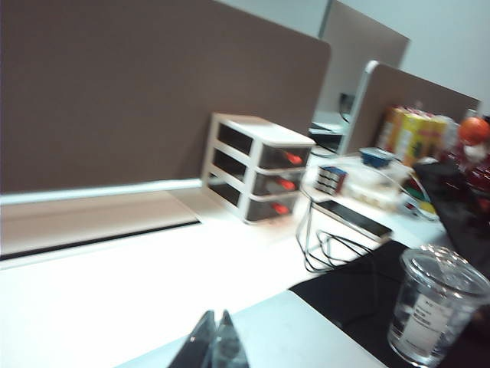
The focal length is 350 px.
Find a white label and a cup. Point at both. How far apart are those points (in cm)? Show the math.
White label: pixel (426, 325), depth ≈ 36.0 cm
Cup: pixel (442, 289), depth ≈ 34.2 cm
Offset across the image ≈ 4.3 cm
Depth offset = 36.0 − 34.2 = 1.8 cm
Straight-line distance = √(offset across the image² + depth offset²) = √(4.3² + 1.8²) = 4.7 cm
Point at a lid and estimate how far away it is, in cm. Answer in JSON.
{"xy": [438, 267], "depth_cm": 36.9}
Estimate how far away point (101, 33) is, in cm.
46.8
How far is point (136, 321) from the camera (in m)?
0.353
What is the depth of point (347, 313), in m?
0.433
